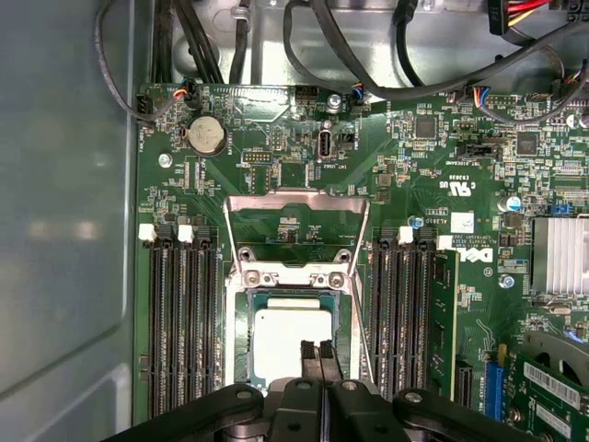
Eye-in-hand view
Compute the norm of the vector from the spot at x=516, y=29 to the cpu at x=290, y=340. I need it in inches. 8.4
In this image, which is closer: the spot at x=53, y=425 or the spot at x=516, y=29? spot at x=53, y=425
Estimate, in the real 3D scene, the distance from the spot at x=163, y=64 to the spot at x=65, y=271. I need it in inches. 5.5
